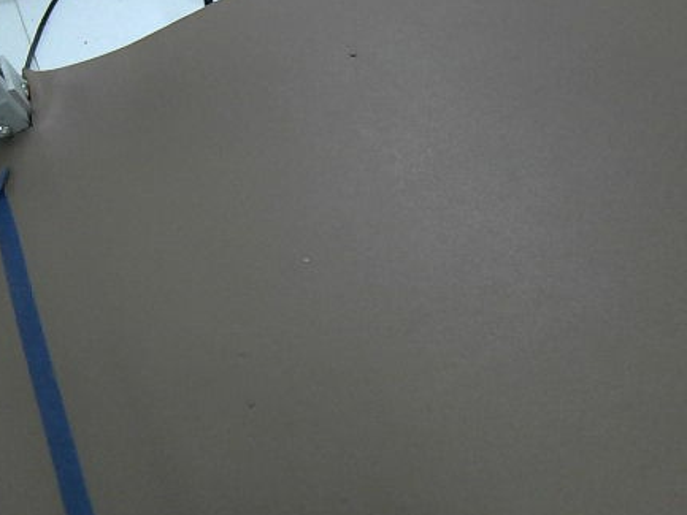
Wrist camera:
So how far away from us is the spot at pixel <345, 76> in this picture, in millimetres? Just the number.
351

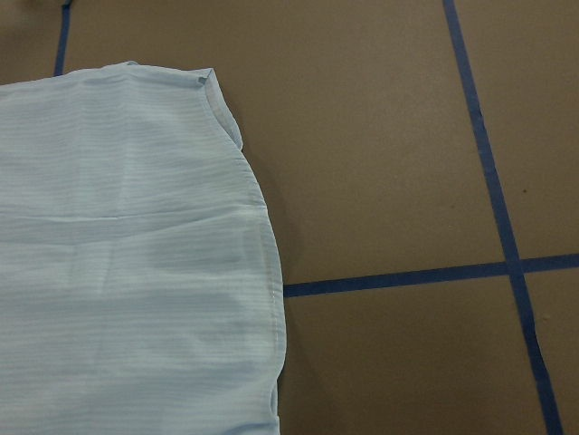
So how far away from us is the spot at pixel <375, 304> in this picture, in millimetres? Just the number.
313

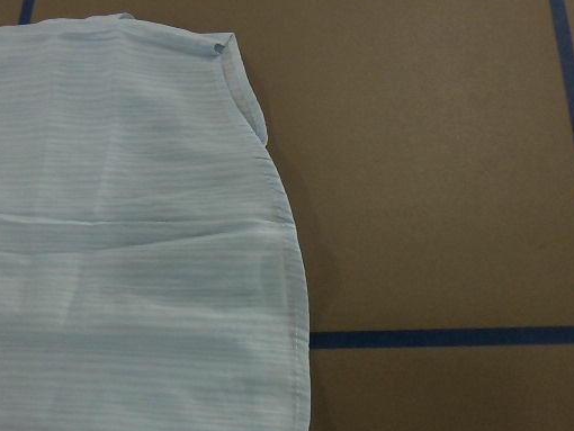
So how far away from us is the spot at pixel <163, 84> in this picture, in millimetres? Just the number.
382

